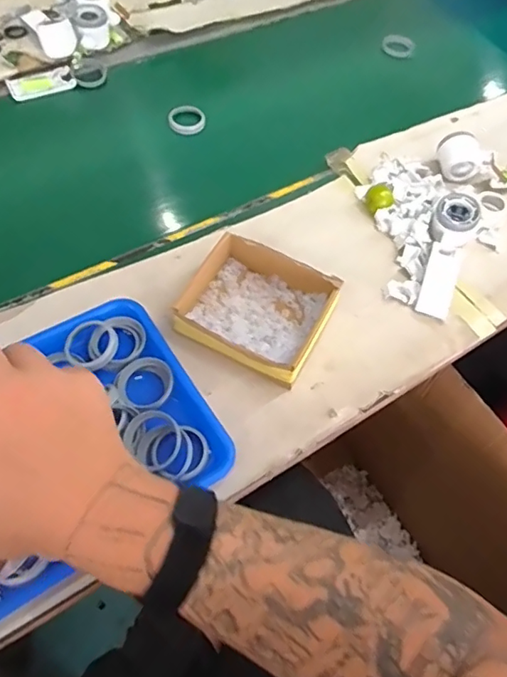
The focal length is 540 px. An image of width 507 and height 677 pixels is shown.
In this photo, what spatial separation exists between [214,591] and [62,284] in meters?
0.50

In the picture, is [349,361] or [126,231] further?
[126,231]

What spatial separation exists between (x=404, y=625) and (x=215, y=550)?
0.10 meters

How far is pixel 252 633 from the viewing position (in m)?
0.29

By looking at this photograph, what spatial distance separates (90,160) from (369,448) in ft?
3.18

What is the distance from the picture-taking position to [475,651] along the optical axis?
11.06 inches

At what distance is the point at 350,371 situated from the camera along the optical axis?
0.66 meters

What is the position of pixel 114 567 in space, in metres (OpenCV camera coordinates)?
(-0.073, 0.120, 0.293)

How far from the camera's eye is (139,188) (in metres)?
1.14

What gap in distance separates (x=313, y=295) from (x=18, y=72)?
26.78 inches

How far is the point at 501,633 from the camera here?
286 millimetres

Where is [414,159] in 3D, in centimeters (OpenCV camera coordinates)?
(26.1, -29.1, 85.4)

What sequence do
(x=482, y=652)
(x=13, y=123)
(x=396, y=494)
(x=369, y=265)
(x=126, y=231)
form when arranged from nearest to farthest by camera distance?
(x=482, y=652) → (x=369, y=265) → (x=13, y=123) → (x=126, y=231) → (x=396, y=494)

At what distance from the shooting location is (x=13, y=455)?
0.951 feet

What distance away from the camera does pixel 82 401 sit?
31.1 centimetres

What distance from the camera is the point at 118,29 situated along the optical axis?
98.8 centimetres

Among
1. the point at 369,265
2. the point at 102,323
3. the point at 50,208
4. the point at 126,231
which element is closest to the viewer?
the point at 102,323

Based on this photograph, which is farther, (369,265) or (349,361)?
(369,265)

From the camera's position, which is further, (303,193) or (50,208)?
(50,208)

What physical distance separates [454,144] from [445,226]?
179 mm

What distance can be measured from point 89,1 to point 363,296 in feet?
2.53

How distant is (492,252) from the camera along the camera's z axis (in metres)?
0.78

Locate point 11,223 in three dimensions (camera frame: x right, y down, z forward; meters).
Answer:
(-0.468, -0.223, 1.039)
